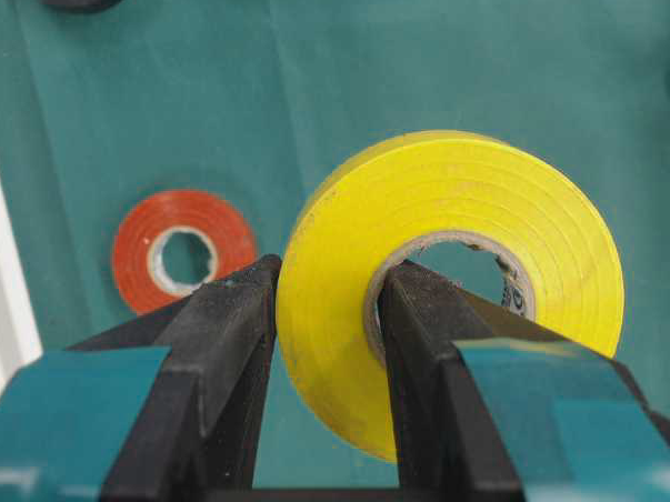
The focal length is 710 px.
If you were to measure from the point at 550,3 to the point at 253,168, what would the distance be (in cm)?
18.4

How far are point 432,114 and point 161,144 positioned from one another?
149mm

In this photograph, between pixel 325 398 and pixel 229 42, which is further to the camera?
pixel 229 42

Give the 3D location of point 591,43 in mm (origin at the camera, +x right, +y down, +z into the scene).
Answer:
(139, -113, 384)

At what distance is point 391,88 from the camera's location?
1.264 feet

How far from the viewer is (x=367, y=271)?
121 millimetres

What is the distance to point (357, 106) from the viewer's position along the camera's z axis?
15.19 inches

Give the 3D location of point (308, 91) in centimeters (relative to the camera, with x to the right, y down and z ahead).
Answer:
(-1.5, -8.7, 38.5)

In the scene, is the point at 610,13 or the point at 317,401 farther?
the point at 610,13

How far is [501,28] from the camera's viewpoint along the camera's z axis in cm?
38.3

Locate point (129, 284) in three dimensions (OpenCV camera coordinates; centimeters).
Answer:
(-10.9, 1.8, 37.2)

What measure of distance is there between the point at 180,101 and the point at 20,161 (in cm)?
9.5

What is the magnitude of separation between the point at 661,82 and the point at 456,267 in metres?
0.15

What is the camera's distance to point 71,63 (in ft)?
1.25

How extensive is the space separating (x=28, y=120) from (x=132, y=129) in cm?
5.8

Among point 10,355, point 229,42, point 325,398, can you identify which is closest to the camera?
point 10,355

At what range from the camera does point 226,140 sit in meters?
0.39

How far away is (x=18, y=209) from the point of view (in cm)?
38.8

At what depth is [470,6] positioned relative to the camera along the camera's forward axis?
0.38 meters

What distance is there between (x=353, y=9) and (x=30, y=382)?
335 mm

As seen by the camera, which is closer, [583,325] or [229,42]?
[583,325]

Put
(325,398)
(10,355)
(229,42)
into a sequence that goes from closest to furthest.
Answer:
(10,355)
(325,398)
(229,42)

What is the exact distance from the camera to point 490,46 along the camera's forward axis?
384mm
